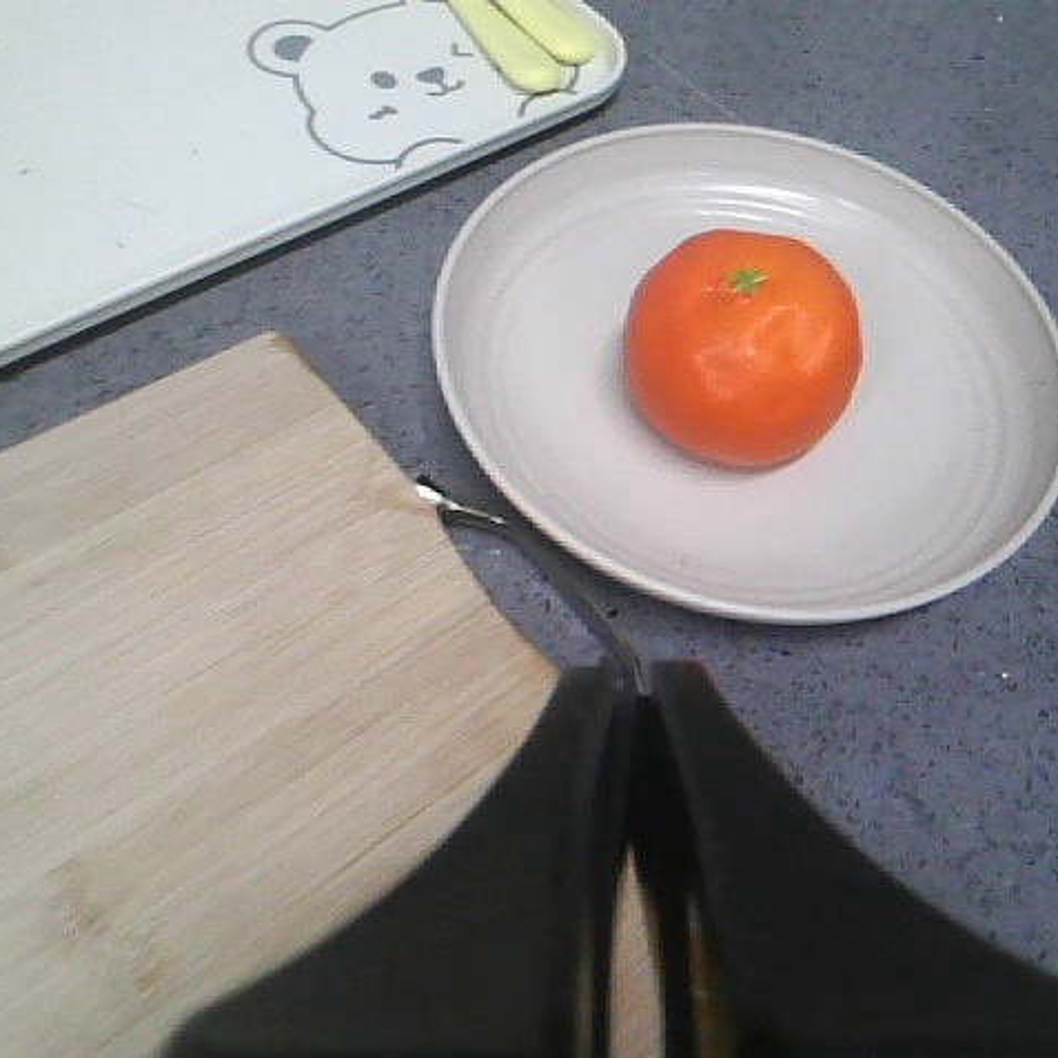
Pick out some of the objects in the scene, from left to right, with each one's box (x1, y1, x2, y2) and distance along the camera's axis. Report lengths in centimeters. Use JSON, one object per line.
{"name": "yellow-green plastic utensil", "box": [448, 0, 563, 93], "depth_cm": 42.7}
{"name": "orange toy fruit", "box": [623, 228, 863, 468], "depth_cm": 29.7}

